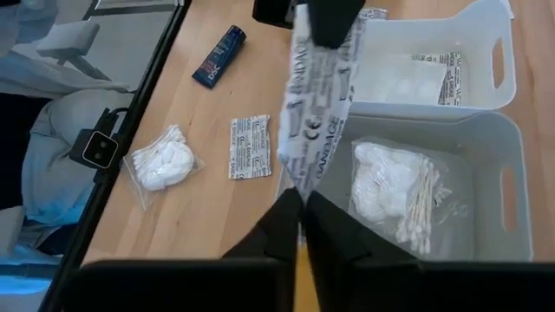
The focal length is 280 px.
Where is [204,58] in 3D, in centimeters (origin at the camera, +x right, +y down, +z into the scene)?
(-11.9, -16.0, 46.4)

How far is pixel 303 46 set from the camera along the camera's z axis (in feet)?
0.323

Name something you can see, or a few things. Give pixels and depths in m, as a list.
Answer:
- grey tray (486, 139): 0.256 m
- desk (217, 209): 0.353 m
- loose sachet (250, 147): 0.377 m
- bandage sachet (314, 104): 0.099 m
- black tube (219, 56): 0.433 m
- white tray (503, 52): 0.272 m

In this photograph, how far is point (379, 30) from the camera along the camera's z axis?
1.155 feet

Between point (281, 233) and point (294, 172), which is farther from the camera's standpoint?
point (294, 172)

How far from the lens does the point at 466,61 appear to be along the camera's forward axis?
0.334m

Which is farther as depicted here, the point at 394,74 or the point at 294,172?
the point at 394,74

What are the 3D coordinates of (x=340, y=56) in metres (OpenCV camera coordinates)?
(0.023, -0.035, 0.100)

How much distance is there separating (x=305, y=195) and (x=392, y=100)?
291 mm

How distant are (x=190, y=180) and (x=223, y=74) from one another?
6.92 inches

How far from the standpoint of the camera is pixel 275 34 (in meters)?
0.447

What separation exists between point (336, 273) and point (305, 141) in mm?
46

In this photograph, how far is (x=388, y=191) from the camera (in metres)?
0.259

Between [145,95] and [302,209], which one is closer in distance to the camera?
[302,209]

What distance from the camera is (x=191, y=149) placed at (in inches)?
15.66

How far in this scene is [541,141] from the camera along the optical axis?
0.297m

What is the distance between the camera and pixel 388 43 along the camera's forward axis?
36.6 centimetres

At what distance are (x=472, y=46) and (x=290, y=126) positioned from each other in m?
0.339
